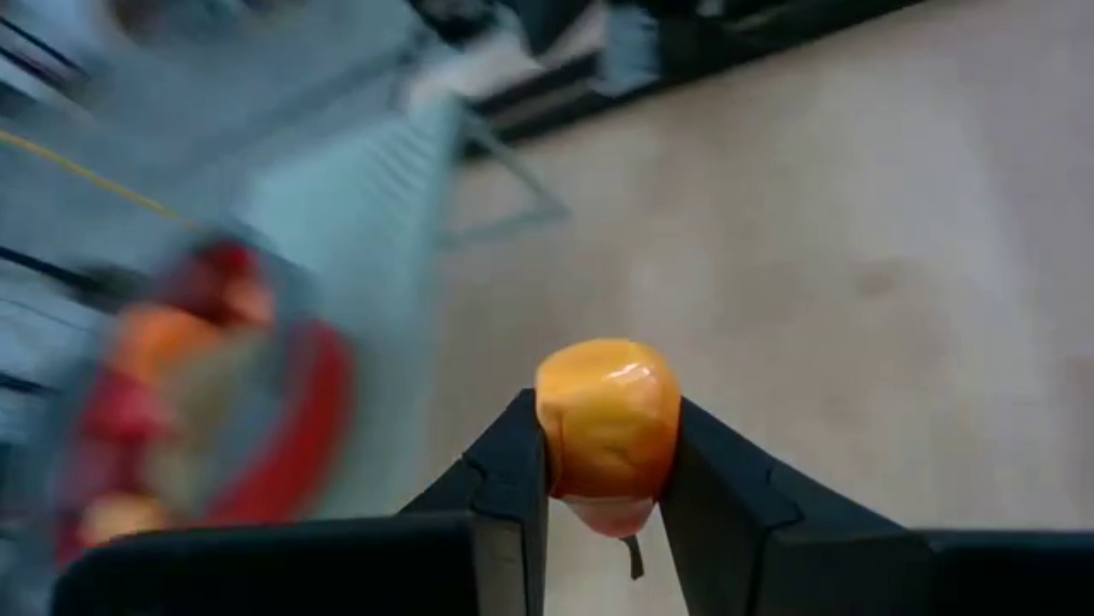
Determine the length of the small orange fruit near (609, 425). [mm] ~36 millimeters
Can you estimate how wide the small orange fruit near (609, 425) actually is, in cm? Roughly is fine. ~2 centimeters
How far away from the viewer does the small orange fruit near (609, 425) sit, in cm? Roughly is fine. ~9 centimeters
